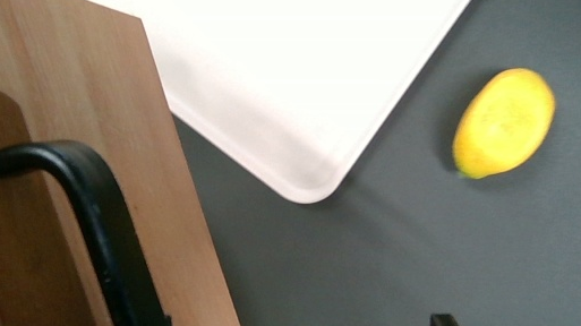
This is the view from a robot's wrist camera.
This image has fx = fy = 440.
Q1. Which direction, right or left as seen in the image, should the lemon be nudged to get it closer to the black handle?
A1. left

Q2. Which sideways nudge to the lemon is the risky one with the black handle nearby, right or left from the camera's view?
A2. left

